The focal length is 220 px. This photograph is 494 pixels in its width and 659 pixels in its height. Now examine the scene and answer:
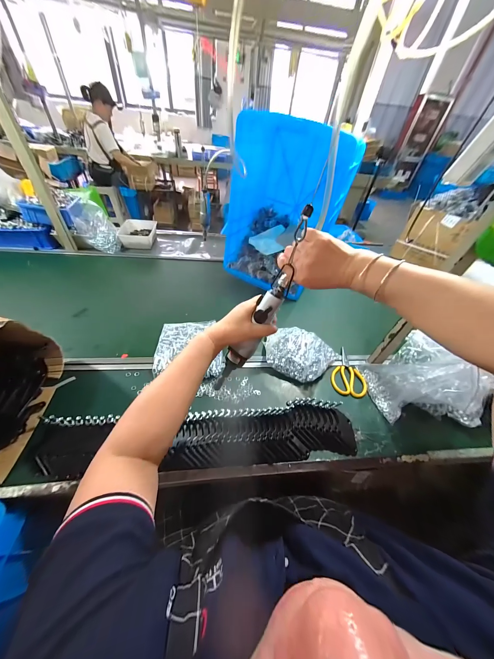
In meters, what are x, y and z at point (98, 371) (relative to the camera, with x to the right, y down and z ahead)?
(-0.411, 0.118, 0.614)

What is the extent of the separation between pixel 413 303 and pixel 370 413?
47.3 cm

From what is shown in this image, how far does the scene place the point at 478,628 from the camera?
0.439ft

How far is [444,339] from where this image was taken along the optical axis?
25.4 cm

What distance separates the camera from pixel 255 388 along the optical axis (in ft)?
2.095

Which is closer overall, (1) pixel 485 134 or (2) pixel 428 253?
(1) pixel 485 134

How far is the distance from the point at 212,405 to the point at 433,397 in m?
0.575

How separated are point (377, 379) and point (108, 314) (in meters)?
1.268

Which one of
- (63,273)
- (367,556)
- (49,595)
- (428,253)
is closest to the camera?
(49,595)

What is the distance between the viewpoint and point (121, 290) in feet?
3.903

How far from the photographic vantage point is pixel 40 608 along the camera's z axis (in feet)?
0.520

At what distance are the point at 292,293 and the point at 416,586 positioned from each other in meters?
0.844

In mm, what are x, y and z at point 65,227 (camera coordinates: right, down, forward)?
(-809, -453, 988)

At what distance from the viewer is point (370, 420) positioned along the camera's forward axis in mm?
616

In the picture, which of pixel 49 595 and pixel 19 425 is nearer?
pixel 49 595

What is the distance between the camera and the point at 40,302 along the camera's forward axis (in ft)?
3.311

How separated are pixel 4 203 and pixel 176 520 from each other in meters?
1.408

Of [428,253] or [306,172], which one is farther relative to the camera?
[428,253]

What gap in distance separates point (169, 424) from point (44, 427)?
43.6cm

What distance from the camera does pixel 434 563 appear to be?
0.568 feet

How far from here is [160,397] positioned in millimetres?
299

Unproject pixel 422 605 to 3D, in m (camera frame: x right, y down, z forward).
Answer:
(0.123, 0.193, 0.155)

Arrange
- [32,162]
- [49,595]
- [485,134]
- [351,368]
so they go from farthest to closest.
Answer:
[32,162]
[351,368]
[485,134]
[49,595]
